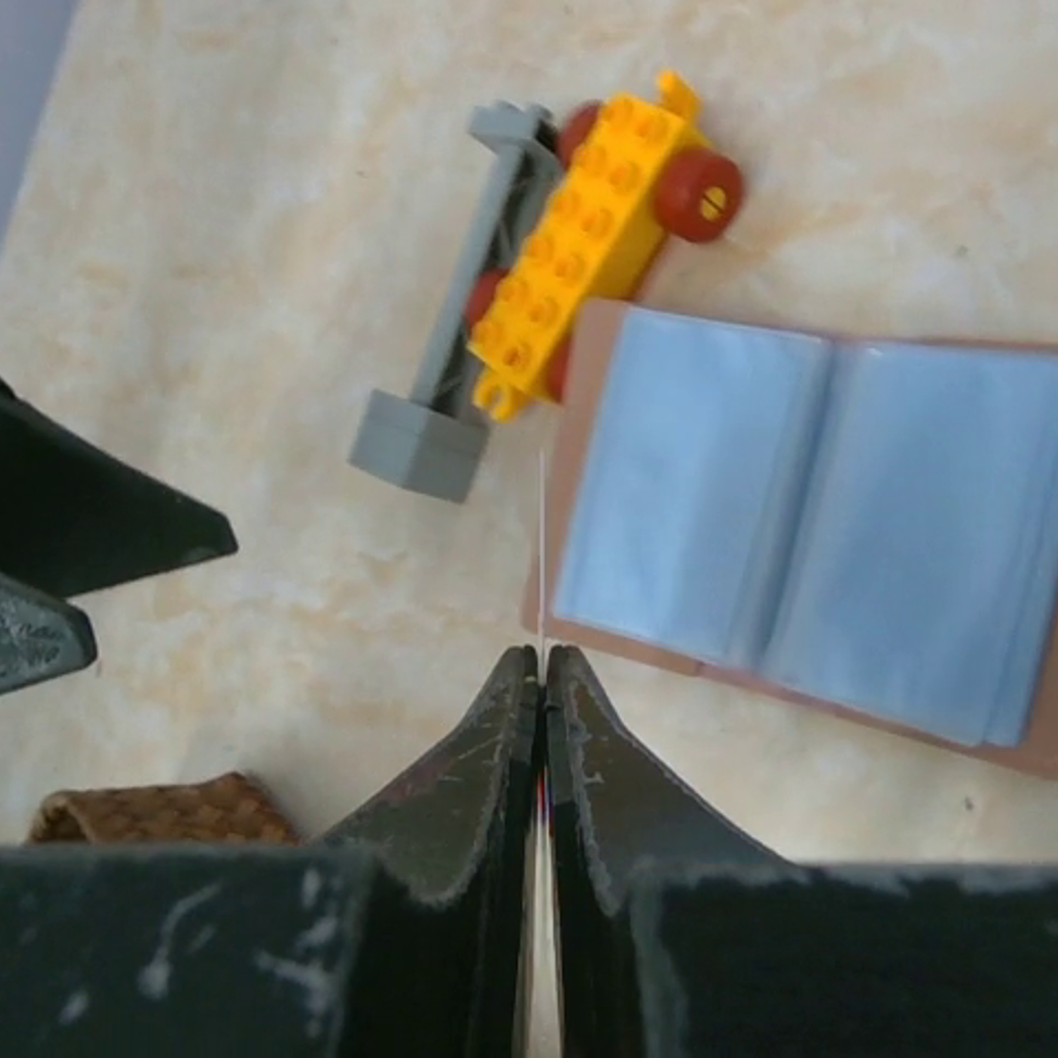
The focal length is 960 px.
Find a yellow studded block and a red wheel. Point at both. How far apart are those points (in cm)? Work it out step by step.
Yellow studded block: pixel (594, 243), depth ≈ 29.7 cm
Red wheel: pixel (704, 186), depth ≈ 28.6 cm
Offset in the image plane ≈ 3.6 cm
Depth offset = 29.7 - 28.6 = 1.1 cm
Distance = √(offset in the image plane² + depth offset²) = √(3.6² + 1.1²) = 3.8 cm
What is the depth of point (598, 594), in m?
0.281
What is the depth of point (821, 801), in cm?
25.7
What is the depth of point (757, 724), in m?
0.271
